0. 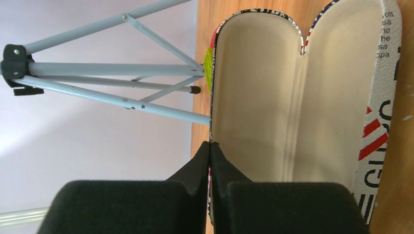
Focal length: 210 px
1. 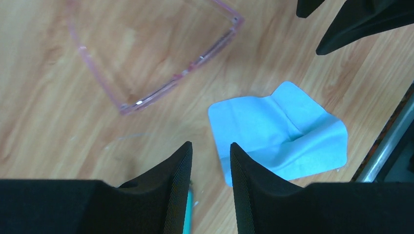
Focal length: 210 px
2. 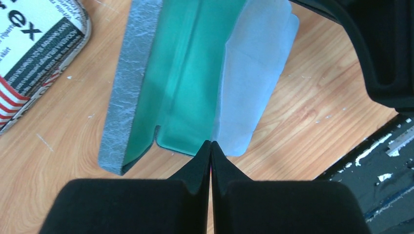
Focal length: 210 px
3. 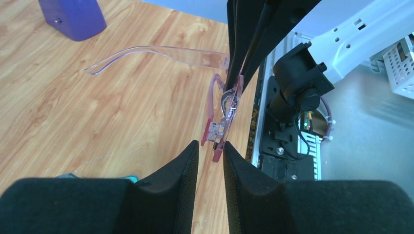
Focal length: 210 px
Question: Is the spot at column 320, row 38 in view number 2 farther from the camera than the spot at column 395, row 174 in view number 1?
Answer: no

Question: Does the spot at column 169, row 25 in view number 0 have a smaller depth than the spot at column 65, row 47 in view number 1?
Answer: no

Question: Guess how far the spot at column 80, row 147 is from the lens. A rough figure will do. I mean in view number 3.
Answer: roughly 14in

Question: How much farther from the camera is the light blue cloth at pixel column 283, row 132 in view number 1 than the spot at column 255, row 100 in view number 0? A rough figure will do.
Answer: 3in

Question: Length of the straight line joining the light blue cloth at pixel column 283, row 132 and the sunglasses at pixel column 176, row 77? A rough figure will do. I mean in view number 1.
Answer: roughly 5in

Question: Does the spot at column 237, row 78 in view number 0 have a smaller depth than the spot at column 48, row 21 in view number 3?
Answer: yes

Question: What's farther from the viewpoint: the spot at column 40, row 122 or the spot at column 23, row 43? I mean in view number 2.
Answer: the spot at column 40, row 122

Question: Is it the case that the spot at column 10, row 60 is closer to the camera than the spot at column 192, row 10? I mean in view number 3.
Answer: yes

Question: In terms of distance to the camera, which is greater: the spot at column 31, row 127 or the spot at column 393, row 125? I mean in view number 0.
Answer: the spot at column 31, row 127

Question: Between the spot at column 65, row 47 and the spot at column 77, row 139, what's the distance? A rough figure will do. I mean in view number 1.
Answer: roughly 4in

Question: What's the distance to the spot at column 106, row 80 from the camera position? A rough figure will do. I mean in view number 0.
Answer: roughly 15in

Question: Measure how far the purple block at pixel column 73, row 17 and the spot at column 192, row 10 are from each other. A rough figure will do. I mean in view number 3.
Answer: roughly 12in

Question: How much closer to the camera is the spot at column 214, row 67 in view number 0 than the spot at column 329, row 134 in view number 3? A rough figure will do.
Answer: 11in

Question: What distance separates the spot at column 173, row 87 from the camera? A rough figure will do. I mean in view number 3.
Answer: roughly 17in

